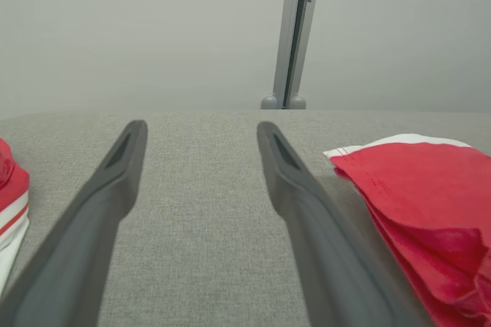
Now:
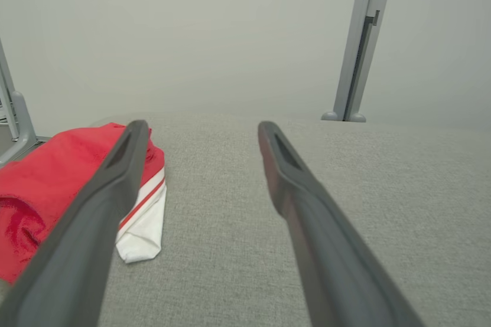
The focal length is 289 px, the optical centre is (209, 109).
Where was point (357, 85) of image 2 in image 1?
[295, 68]
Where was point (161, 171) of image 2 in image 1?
[21, 198]
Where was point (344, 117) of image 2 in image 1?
[284, 101]
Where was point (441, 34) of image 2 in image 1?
[377, 10]
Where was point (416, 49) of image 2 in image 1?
[353, 26]
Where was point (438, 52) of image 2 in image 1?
[374, 30]
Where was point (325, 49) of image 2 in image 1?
[259, 30]
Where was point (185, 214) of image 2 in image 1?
hidden
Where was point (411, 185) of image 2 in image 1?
[336, 189]
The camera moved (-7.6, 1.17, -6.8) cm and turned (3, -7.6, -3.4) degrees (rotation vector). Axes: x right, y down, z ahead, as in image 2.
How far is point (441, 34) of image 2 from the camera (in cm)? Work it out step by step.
In image 1: (377, 10)
Lens distortion: too large to triangulate
Depth by eye ≈ 63.2 cm
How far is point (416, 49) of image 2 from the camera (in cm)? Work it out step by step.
In image 1: (353, 26)
Lens distortion: too large to triangulate
Depth by eye ≈ 65.6 cm
